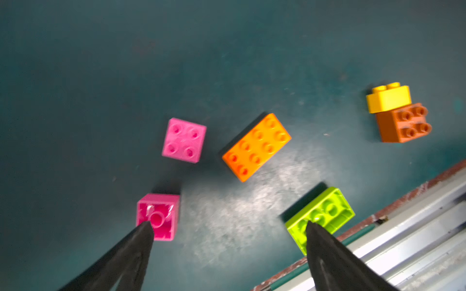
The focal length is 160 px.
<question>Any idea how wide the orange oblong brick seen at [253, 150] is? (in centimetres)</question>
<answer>approx. 3.2cm</answer>
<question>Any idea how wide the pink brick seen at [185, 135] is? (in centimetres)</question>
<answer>approx. 3.3cm</answer>
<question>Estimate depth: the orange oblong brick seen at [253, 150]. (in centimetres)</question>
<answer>approx. 15.7cm</answer>
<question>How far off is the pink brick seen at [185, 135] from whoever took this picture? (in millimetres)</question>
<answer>approx. 144mm</answer>
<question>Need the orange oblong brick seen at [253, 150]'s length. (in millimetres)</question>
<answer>approx. 63mm</answer>
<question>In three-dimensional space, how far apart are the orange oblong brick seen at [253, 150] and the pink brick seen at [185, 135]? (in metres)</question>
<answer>approx. 0.065m</answer>
